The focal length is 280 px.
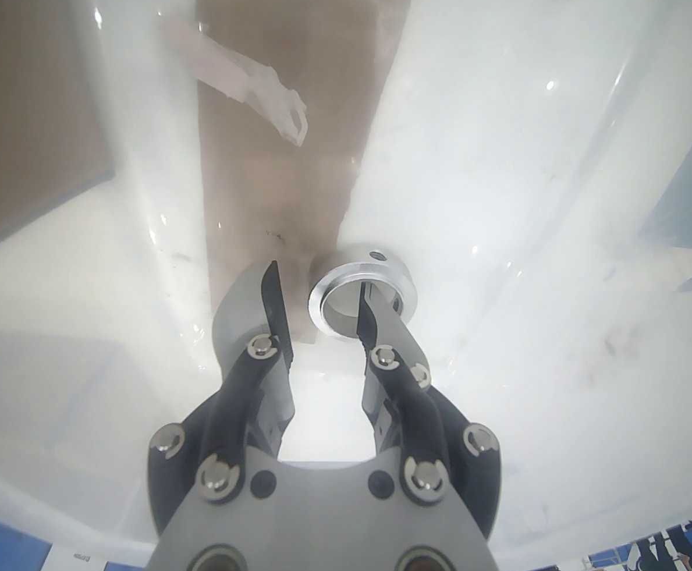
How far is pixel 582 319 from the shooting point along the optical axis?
5.95 inches

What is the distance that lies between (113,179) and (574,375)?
0.900 feet

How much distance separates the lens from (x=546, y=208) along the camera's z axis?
0.12 meters

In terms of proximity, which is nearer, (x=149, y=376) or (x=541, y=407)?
(x=149, y=376)

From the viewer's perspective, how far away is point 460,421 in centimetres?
7.7

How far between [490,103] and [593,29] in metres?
0.04

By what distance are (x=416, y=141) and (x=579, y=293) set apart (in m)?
0.11

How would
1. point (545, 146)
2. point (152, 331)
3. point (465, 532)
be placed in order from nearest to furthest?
point (465, 532) → point (545, 146) → point (152, 331)

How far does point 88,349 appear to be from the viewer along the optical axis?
0.509 feet

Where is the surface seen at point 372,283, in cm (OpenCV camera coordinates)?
(1.2, -0.1, 12.8)

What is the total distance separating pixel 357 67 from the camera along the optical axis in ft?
0.28

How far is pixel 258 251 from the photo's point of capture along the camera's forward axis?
0.12m

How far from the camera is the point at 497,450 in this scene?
6.9 centimetres

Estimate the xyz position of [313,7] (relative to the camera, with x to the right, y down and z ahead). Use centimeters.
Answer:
(-0.9, -8.0, 7.6)

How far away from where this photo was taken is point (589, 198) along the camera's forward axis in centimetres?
11.3

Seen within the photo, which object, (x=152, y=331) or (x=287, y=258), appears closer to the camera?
(x=287, y=258)

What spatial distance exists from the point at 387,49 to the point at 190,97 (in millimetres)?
66

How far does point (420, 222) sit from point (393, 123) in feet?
0.13

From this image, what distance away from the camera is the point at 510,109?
9.5 cm

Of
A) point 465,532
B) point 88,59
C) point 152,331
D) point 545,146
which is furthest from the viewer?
point 152,331

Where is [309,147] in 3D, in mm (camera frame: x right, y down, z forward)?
(-13, -50, 100)

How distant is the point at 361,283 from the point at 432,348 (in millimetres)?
70

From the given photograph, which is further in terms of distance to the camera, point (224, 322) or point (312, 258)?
point (312, 258)
